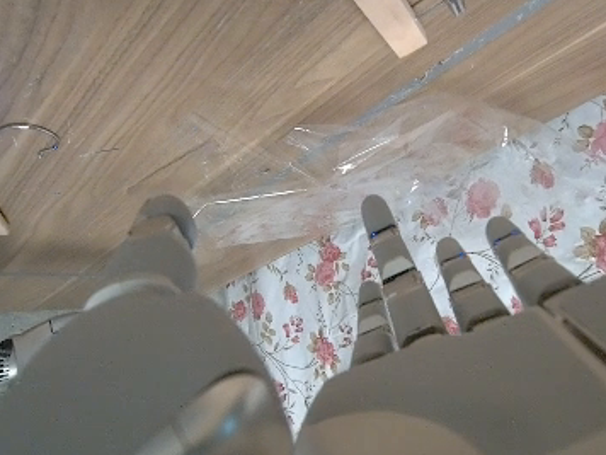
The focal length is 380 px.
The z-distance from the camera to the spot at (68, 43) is 0.305 m.
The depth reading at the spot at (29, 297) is 0.791 m.
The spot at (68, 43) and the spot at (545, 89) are 0.501 m apart.
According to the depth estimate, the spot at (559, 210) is 0.523 m from the camera.
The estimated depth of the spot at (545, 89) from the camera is 0.455 m.
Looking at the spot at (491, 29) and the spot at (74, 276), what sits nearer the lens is the spot at (491, 29).
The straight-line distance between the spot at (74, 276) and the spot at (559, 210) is 0.814 m.
